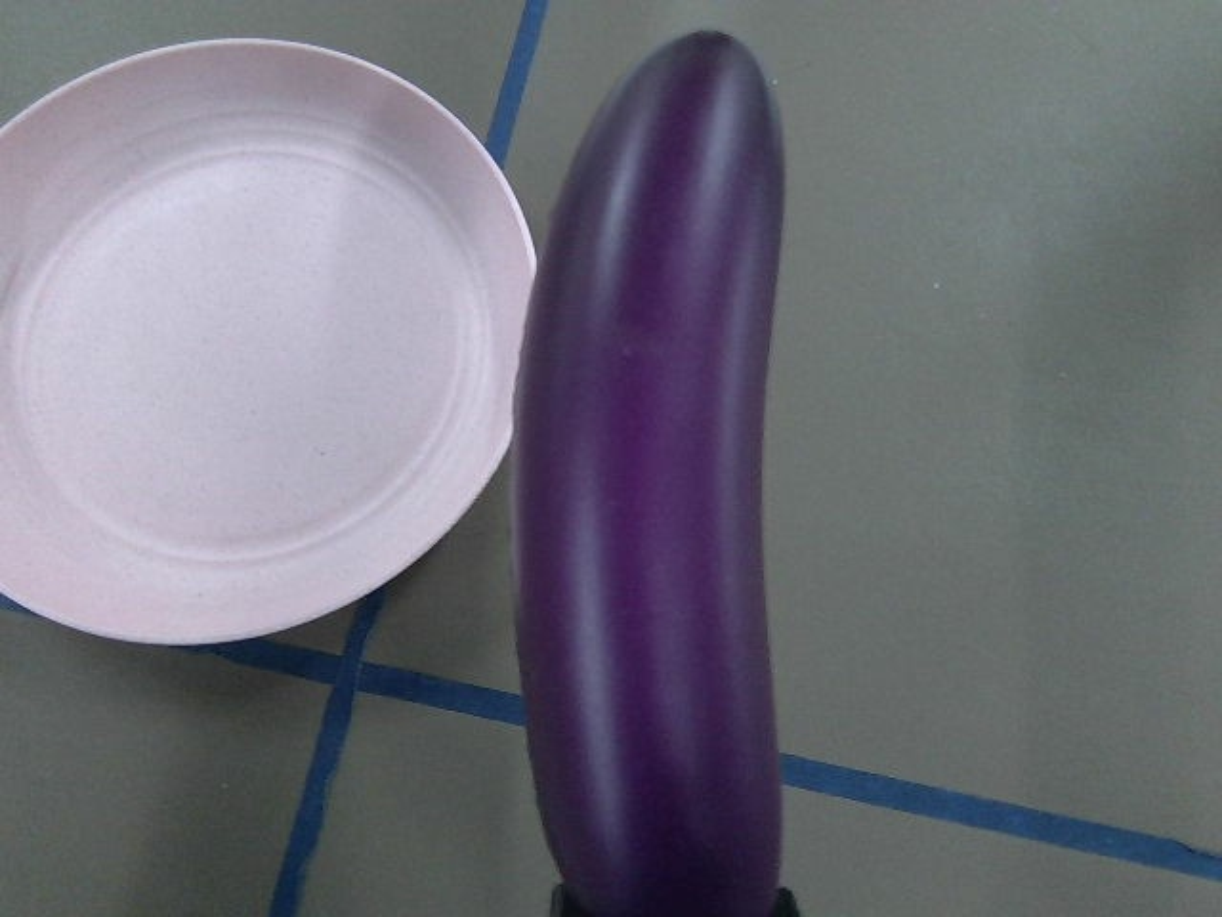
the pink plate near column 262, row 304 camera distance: 0.337 m
